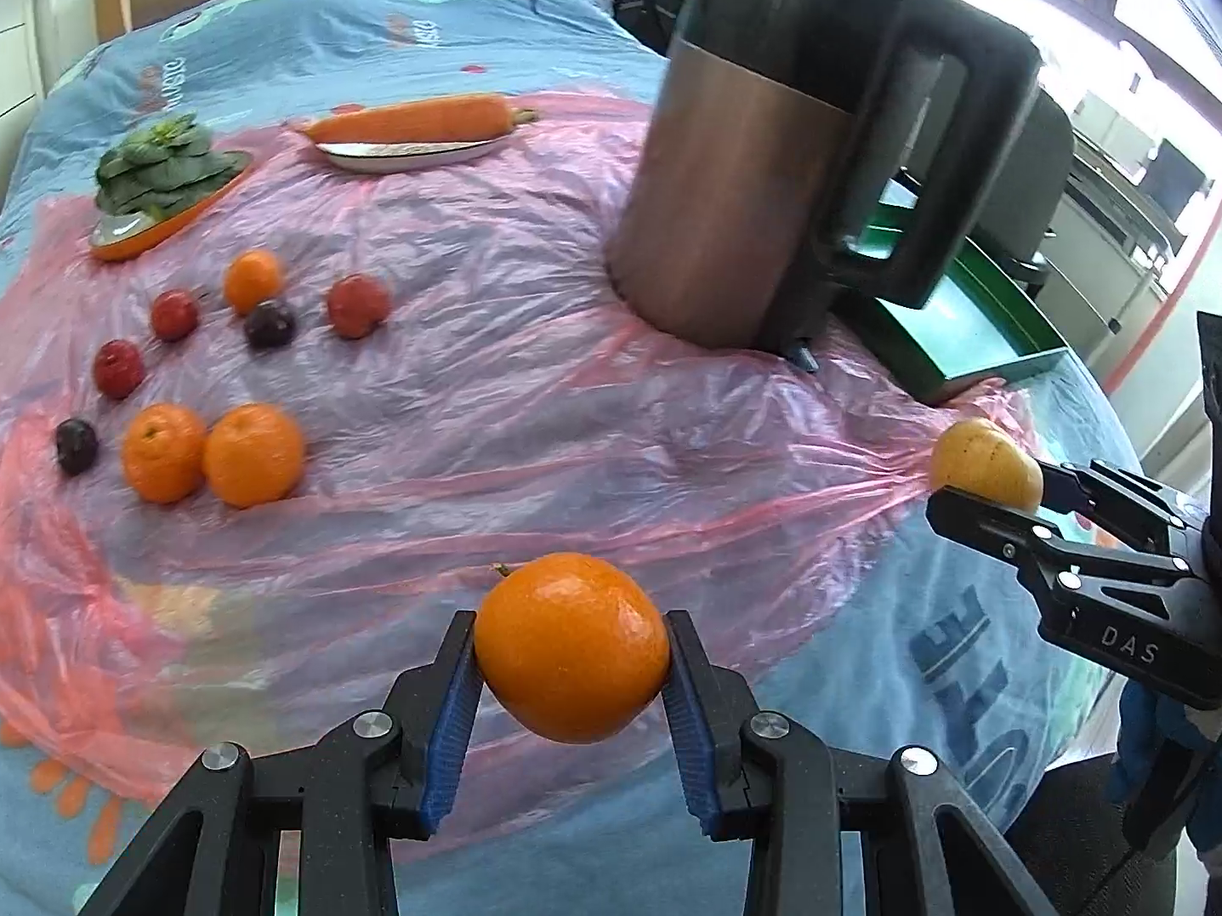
Estimate how far the orange at [571, 640] lies from the green tray at [977, 330] in the physical scene. Measure in mm. No need to be exact.
488 millimetres
Ignore everything else; how wide is the orange at [571, 640]? Measure in mm. No need to be exact.
40 millimetres
Could you estimate how far the orange at [571, 640] is from the camera? Measure in mm. No need to be exact.
97 millimetres
